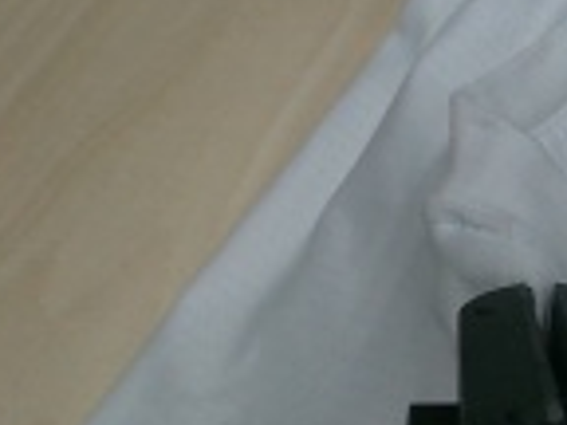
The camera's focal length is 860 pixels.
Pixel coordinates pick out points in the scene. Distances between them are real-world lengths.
Tell me the distance between the spot at (147, 281) and the spot at (486, 120). ~7.7 cm
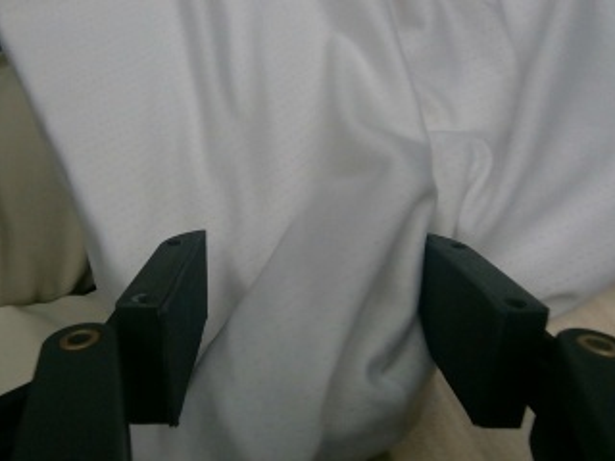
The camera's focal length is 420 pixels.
Tell me the distance between the spot at (400, 97) and the white cloth at (314, 279). ~6.8 cm
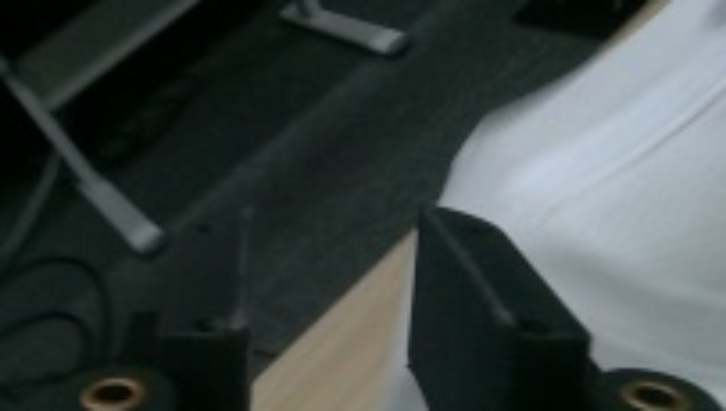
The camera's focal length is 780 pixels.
Tell me the distance between the spot at (66, 330) and the spot at (216, 130). ~65.1 cm
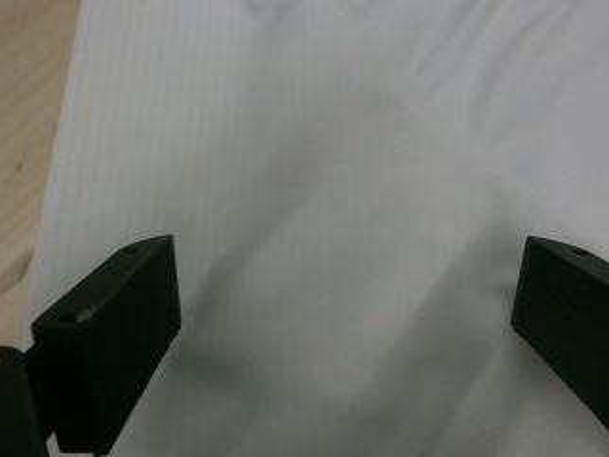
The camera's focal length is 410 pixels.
Tell me the distance between the spot at (564, 31) and the white T-shirt at (364, 172). ~9.0 cm
